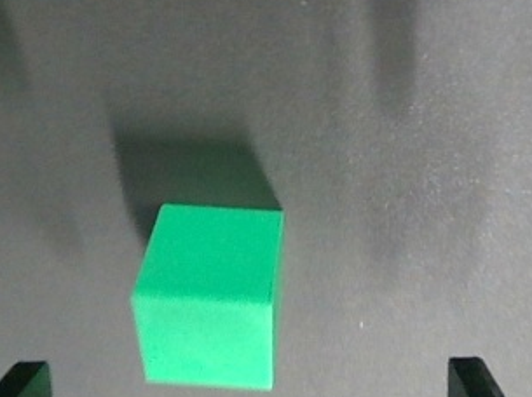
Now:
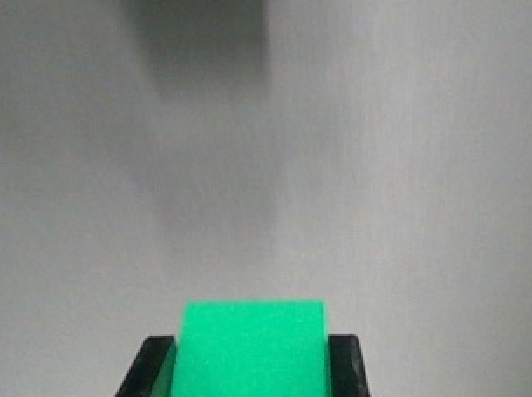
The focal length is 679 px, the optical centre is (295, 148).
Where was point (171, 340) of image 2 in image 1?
on the gripper
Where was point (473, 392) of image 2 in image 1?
out of view
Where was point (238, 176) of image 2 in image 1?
out of view
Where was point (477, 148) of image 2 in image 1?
out of view
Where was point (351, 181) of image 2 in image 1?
out of view
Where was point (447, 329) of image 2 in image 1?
out of view
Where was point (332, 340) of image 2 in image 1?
on the gripper
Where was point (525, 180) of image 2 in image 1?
out of view
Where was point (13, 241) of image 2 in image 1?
out of view
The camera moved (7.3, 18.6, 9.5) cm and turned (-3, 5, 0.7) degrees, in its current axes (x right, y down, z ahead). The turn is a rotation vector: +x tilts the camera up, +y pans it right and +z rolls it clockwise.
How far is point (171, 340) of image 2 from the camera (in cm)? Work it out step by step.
Same point in image 1: it moves with the camera, so can't triangulate
Depth ≈ 15.7 cm
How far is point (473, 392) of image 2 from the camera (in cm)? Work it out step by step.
Same point in image 1: out of view, so can't triangulate
Depth ≈ 32.7 cm
